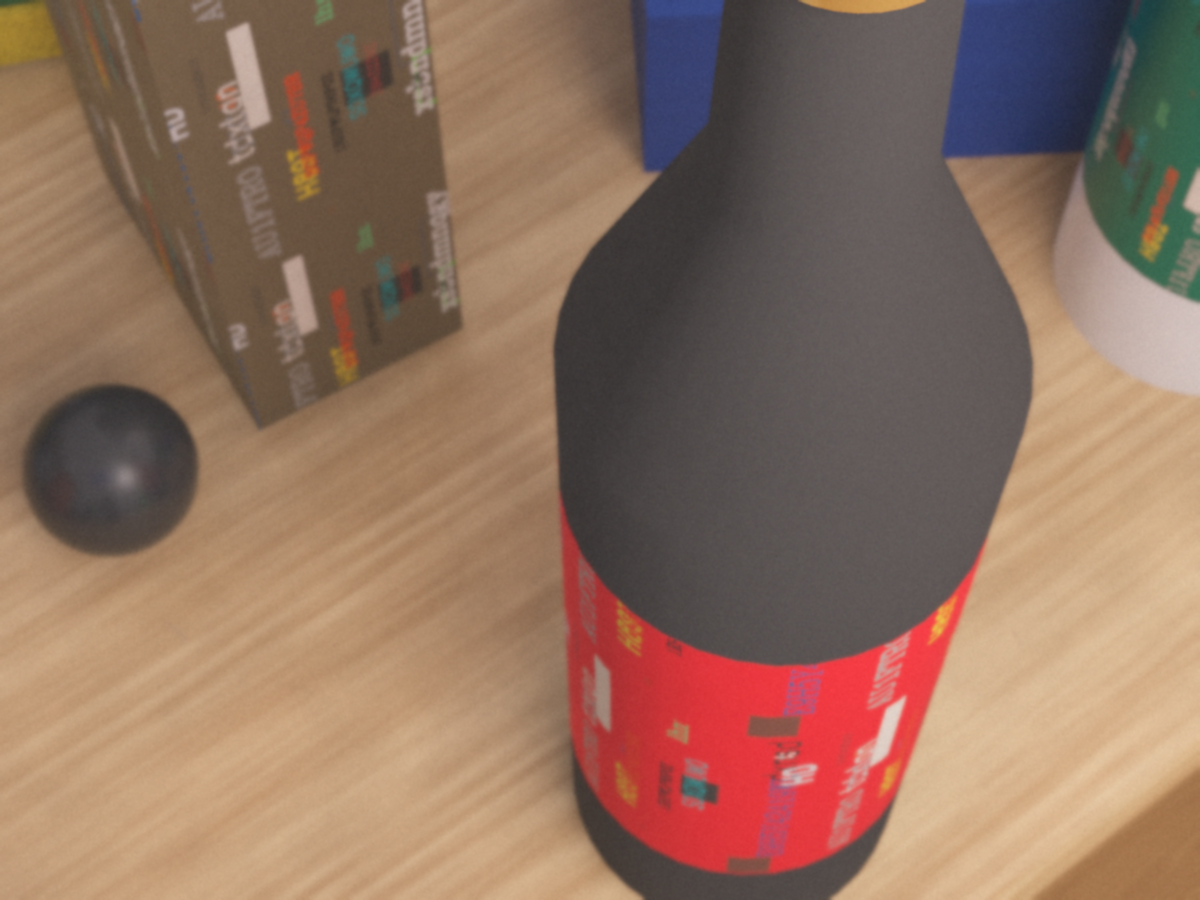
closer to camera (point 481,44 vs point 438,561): Point 438,561.
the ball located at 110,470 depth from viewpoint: 488 mm.
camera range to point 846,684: 354 mm.
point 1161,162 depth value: 480 mm.
